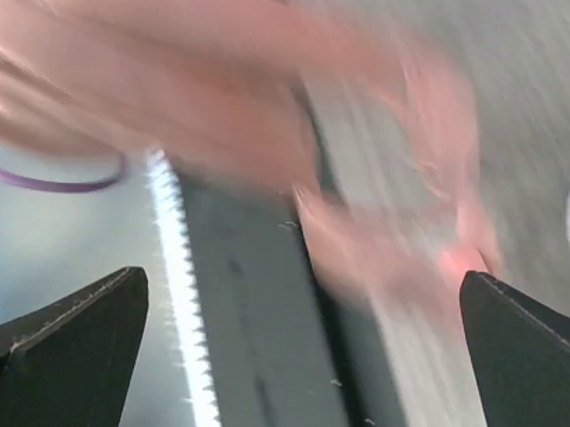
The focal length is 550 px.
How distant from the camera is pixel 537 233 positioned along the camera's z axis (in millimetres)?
270

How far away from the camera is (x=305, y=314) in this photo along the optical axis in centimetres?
35.4

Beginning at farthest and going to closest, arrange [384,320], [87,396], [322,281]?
[322,281] → [384,320] → [87,396]

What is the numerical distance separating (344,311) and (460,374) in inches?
3.24

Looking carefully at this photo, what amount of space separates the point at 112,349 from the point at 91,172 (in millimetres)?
430

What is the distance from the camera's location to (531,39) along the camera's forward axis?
0.284 metres

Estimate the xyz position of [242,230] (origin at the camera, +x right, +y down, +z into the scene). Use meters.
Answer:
(-0.030, 0.013, 0.396)

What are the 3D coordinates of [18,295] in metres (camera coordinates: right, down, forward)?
(-0.282, 0.087, 0.590)

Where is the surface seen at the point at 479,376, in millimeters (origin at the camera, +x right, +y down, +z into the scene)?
(48, 40, 132)

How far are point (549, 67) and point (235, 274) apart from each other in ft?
0.791

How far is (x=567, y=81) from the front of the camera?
0.270 metres

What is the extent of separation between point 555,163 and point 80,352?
24.4cm

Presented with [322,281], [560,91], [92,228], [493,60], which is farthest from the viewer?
[92,228]

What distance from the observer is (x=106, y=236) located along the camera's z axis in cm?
50.3

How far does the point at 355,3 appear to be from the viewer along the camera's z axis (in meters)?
0.360

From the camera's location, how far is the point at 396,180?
32.5cm

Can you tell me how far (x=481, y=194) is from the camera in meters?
0.291

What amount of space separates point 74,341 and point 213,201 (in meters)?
0.313

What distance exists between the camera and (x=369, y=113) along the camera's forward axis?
1.124 ft

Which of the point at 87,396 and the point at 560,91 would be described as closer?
the point at 87,396

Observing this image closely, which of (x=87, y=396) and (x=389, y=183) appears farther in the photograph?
(x=389, y=183)

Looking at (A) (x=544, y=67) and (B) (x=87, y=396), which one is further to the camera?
(A) (x=544, y=67)
